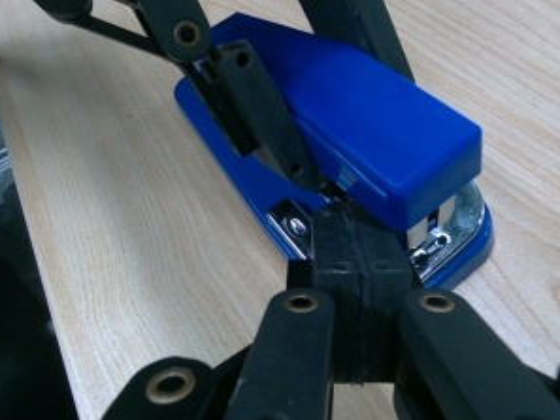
Judging by eye, point <357, 134> is 8.3 centimeters from the camera.
The distance of point <357, 134> from point <459, 356> is about 4.7 centimeters.
The range from the camera to point <157, 25> is 8.1 centimeters.
Comparing point <55, 136> with point <459, 356>, the nearer to the camera is point <459, 356>.
From where the picture was taken, point <12, 415> is about 15.9 centimeters away.
Relative to the camera, point <240, 313> sits at a depth of 13.0 centimeters.
From where the picture was taken, point <372, 264> is about 6.9 centimeters away.
